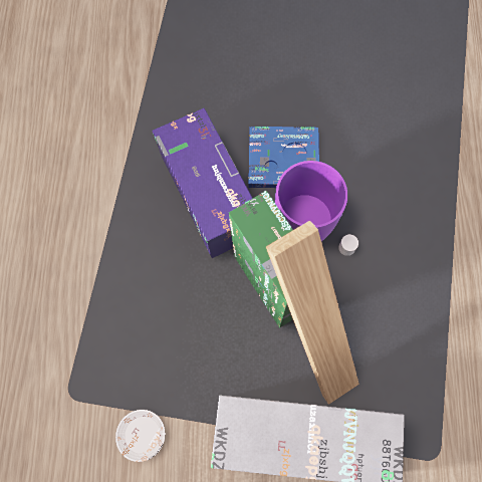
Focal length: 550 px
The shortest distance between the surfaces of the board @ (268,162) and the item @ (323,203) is 0.8 cm.
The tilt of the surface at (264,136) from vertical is 90°.
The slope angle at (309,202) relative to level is 1°.
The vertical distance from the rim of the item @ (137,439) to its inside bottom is 1.1 cm.
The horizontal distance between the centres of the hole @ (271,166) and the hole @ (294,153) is 3.4 cm.
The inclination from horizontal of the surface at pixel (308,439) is 0°.
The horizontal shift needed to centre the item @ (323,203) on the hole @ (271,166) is 7.7 cm.
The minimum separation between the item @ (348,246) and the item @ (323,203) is 1.5 cm.
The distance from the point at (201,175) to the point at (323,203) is 15.5 cm.
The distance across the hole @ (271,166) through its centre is 1.6 cm.
